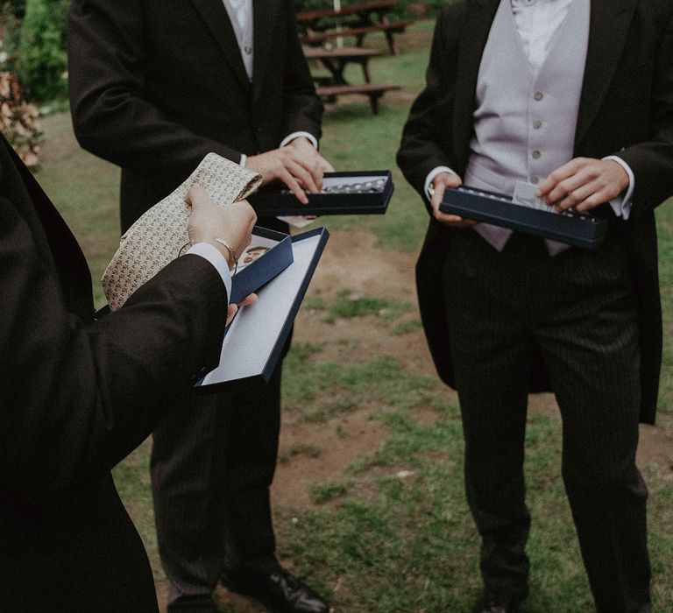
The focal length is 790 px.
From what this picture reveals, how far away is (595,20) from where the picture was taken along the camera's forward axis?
2125 millimetres

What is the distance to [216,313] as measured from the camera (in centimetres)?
129

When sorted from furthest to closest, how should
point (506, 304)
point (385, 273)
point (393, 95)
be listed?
point (393, 95)
point (385, 273)
point (506, 304)

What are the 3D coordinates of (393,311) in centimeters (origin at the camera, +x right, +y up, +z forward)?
(37, -3, 509)

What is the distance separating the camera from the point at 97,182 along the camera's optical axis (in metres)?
8.94

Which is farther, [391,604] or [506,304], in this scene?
[391,604]

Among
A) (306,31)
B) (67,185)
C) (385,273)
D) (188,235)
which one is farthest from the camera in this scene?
(306,31)

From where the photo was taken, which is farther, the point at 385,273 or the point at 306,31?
the point at 306,31

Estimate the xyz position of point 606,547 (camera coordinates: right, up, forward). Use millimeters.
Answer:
(806, -720, 2369)

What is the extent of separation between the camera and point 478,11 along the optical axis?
232 centimetres

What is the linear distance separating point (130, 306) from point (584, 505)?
65.3 inches

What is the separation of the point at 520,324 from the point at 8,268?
5.32 ft

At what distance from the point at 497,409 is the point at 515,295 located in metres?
0.40

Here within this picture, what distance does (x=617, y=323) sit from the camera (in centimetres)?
228

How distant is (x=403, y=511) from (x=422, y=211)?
4.07 meters

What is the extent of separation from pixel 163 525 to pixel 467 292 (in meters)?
1.24

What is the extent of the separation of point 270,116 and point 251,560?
1.57 metres

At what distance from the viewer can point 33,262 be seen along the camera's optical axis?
3.61 feet

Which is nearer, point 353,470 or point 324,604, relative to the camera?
point 324,604

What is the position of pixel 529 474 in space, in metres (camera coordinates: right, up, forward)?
(0.83, -0.72, 3.41)

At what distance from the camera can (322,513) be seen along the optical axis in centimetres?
327

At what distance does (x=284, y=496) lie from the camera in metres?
3.42

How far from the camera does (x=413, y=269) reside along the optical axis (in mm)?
5773
